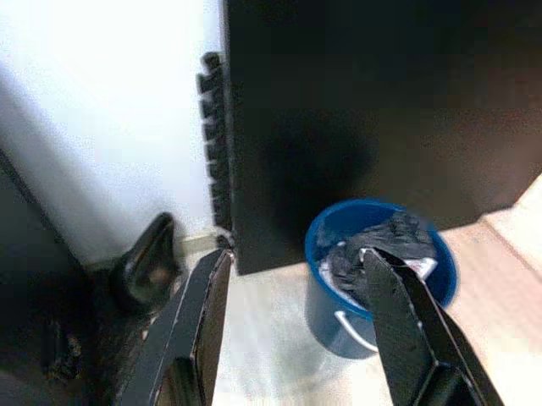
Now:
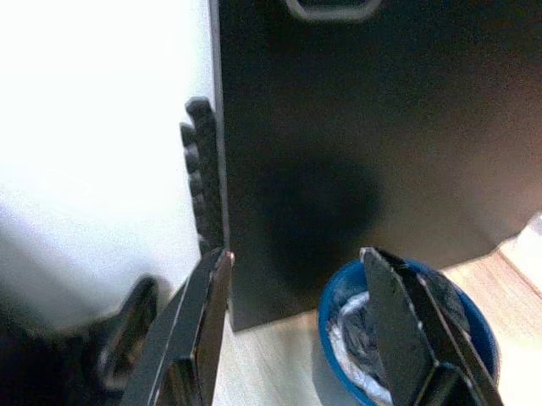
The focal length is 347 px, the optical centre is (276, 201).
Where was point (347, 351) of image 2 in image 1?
[333, 276]
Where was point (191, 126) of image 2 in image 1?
[206, 73]
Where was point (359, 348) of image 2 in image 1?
[342, 272]
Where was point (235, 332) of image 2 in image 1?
[238, 276]
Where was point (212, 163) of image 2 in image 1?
[221, 108]
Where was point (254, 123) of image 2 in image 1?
[248, 58]
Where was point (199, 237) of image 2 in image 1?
[211, 179]
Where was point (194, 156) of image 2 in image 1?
[208, 102]
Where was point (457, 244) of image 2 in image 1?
[440, 205]
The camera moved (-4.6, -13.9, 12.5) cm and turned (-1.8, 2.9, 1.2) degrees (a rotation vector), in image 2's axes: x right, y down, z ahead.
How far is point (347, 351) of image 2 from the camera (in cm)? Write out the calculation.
Match in image 1: (333, 276)
Lens distortion: small
With the camera's turn undone = (333, 276) rotated by (1.8, -2.9, -1.2) degrees = (316, 263)
Shift in y = 263 - 351 = -88 px
Pixels from centre = 263 - 201 = 62 px
Depth = (focal length * move down - pixels from centre * move ahead) / shift = (347 * (-13.9) - 62 * 12.5) / (-88) = (-4823.3 - 775) / (-88) = -5598.3 / (-88) = 63.6 cm
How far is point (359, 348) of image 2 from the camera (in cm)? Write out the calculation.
Match in image 1: (342, 272)
Lens distortion: small
With the camera's turn undone = (342, 272) rotated by (1.8, -2.9, -1.2) degrees = (325, 259)
Shift in y = 259 - 348 = -89 px
Pixels from centre = 259 - 201 = 58 px
Depth = (focal length * move down - pixels from centre * move ahead) / shift = (347 * (-13.9) - 58 * 12.5) / (-89) = (-4823.3 - 725) / (-89) = -5548.3 / (-89) = 62.3 cm
